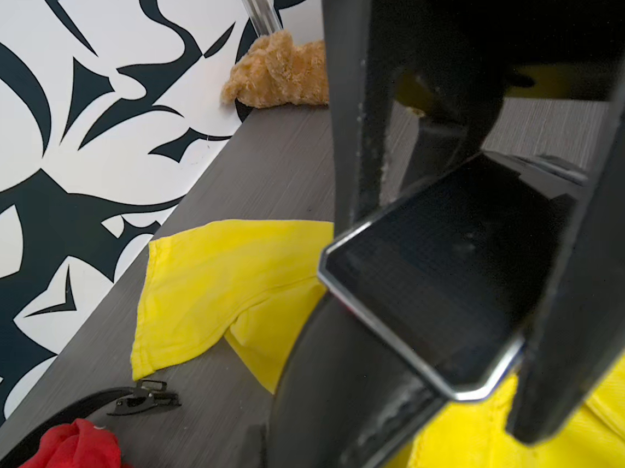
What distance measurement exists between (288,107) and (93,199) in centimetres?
37.4

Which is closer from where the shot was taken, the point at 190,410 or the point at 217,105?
the point at 190,410

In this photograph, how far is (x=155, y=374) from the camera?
0.406 metres

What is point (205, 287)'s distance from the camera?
433mm

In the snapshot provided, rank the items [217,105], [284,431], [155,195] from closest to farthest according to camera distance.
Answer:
[284,431] < [155,195] < [217,105]

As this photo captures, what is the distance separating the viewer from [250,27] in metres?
0.745

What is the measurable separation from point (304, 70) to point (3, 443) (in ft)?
2.112

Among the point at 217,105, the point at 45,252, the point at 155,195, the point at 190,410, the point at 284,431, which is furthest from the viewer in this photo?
the point at 217,105

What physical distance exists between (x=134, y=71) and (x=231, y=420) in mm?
507

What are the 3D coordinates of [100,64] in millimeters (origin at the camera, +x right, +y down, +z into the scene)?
(-315, -236, 512)

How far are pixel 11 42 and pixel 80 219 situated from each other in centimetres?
22.7

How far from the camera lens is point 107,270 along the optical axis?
55.1 centimetres

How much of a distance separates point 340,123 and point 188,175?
61.4 cm

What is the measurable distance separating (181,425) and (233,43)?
64.3 cm

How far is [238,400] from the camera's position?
0.354 m

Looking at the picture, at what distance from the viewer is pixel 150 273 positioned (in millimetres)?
506

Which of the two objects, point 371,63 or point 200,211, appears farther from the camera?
point 200,211

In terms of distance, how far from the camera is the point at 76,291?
51.6cm

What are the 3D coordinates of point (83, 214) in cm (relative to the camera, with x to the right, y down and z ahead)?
(-34.6, -2.7, 51.6)

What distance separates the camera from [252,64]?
64.4 centimetres

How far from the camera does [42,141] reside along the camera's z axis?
0.461 m

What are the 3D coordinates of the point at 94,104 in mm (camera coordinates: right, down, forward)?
(-325, -181, 513)

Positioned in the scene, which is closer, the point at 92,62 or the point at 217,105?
the point at 92,62
